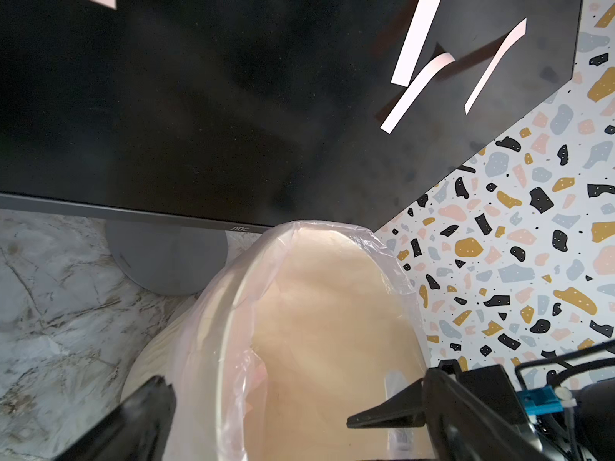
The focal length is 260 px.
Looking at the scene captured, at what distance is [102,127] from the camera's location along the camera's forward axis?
0.160 meters

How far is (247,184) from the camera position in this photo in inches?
10.03

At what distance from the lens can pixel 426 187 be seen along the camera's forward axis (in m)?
0.443

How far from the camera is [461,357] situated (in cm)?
72.1

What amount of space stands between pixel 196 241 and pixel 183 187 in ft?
0.860

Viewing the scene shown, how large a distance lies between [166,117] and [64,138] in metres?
0.060

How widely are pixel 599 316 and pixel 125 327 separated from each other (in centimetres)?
89.9

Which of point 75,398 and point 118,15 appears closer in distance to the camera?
point 118,15

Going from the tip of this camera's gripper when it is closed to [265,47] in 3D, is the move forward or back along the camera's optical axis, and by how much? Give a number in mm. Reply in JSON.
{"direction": "forward", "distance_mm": 68}

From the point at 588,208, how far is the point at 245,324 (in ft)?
2.522

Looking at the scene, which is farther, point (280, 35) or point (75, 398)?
point (75, 398)

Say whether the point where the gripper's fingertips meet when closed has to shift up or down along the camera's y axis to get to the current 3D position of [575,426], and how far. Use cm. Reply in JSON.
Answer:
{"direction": "down", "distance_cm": 8.1}

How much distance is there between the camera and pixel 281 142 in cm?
23.0

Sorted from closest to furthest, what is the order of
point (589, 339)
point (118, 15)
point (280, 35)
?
point (118, 15) < point (280, 35) < point (589, 339)

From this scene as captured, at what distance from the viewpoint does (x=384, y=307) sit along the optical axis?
30.5 cm

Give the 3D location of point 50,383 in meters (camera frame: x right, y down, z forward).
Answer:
(-0.293, 0.163, 0.279)

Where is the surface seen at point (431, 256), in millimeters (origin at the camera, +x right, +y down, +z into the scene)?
(362, 73, 767)

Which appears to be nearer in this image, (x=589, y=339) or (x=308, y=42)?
(x=308, y=42)

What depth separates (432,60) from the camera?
22.6cm

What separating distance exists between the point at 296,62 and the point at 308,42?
0.013 metres

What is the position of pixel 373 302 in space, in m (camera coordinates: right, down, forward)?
(0.078, 0.082, 0.311)

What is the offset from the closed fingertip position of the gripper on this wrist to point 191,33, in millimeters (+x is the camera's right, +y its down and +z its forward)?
(-60, -153, 47)

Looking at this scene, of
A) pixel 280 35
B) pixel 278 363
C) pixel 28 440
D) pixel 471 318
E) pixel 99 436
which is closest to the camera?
pixel 99 436

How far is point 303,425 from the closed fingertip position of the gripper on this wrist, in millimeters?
329

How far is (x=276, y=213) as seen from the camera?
319mm

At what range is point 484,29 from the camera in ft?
0.731

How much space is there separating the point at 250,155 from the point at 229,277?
4.25 inches
